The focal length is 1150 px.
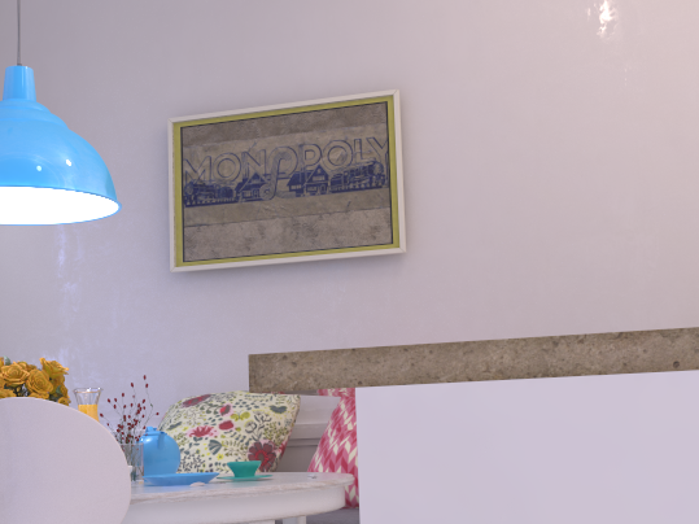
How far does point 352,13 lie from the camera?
4.55m

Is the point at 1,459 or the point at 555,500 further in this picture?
the point at 1,459

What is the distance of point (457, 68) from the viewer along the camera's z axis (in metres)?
4.38

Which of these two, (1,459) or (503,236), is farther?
(503,236)

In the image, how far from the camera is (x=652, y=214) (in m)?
4.08

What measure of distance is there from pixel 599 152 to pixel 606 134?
7cm

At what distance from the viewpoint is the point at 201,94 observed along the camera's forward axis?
15.5 feet

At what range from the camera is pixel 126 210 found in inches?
188

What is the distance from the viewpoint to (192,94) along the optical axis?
4736mm

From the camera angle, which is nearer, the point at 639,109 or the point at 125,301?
the point at 639,109

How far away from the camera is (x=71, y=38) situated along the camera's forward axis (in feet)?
16.3

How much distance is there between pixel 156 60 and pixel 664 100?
207cm

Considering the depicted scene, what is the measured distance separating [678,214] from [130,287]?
2.18 meters

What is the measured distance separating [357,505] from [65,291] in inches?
67.4

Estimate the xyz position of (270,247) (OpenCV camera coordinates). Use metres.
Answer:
(-0.31, -0.06, 4.47)

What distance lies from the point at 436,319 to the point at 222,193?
3.27 ft

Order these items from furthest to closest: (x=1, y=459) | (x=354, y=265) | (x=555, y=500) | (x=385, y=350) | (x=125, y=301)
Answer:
(x=125, y=301) → (x=354, y=265) → (x=1, y=459) → (x=385, y=350) → (x=555, y=500)

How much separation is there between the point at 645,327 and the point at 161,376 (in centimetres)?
190

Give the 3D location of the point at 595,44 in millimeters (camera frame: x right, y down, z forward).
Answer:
(908, -799, 4225)

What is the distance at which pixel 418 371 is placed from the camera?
4.24ft

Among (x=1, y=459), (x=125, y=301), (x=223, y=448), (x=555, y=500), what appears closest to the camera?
(x=555, y=500)

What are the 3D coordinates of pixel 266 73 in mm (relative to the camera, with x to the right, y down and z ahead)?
(-332, -757, 4642)

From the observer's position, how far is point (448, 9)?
443cm
